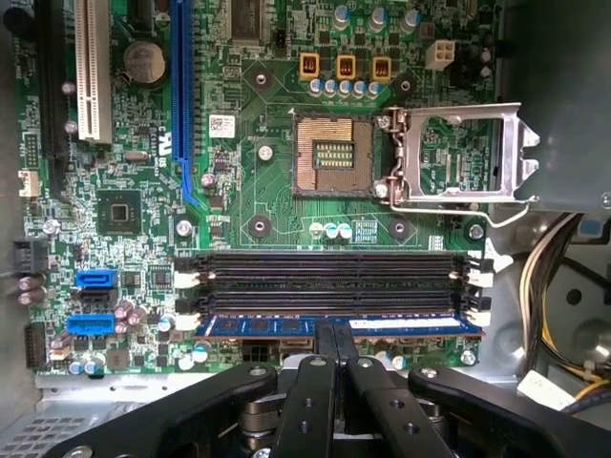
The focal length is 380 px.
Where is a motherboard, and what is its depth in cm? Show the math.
Pixel: (211, 174)
Edges: (22, 188), (488, 188)
Size in pixels = 488 - 22 = 466 px
True size ~ 24.3 cm
Depth = focal length * true size / size in pixels = 380 * 24.3 / 466 = 19.8 cm
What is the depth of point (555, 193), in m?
0.169
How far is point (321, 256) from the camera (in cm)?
19.8
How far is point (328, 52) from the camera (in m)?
0.193
